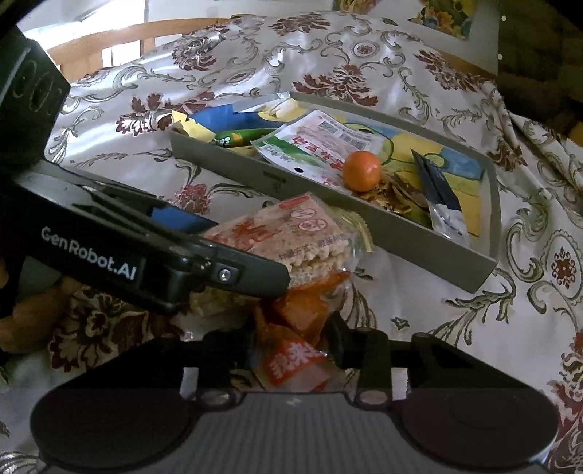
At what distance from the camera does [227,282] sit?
4.03 inches

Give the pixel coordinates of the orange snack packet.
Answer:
[295, 364]

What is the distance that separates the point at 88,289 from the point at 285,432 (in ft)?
0.597

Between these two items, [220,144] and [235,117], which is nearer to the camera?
[220,144]

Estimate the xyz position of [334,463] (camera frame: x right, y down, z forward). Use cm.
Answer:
(0.7, 3.6, 3.6)

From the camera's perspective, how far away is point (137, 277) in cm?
6.7

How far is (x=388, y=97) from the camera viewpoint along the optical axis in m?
0.433

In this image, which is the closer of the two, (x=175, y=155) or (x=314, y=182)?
(x=314, y=182)

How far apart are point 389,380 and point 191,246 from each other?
73 mm

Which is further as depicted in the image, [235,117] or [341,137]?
[235,117]

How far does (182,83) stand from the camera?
41.1 centimetres

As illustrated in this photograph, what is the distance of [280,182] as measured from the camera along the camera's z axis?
0.695ft

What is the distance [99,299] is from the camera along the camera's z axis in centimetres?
15.1

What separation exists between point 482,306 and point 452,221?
0.076 meters

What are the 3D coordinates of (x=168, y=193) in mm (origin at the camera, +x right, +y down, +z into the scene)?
(-117, -55, 228)

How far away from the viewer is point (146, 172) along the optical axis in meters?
0.234

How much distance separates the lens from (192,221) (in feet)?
0.591

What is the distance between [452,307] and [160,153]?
330 millimetres
